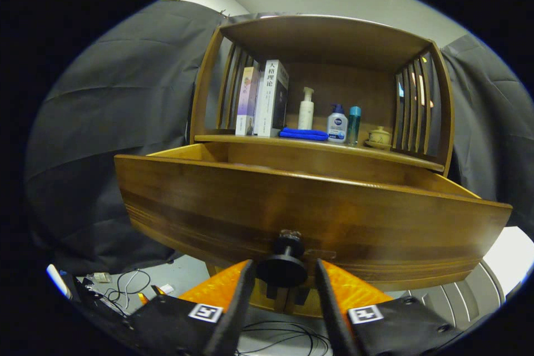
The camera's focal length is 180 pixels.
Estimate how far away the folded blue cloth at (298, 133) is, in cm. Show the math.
True size ≈ 13.8 cm
Edge pixels: (279, 132), (328, 136)
Size in the image = √((328 - 279)² + (136 - 132)²) = 49 px
Depth = focal length × true size / size in the image = 180 × 13.8 / 49 = 50.7 cm
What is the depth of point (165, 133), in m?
0.694
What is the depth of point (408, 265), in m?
0.143
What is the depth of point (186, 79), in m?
0.681
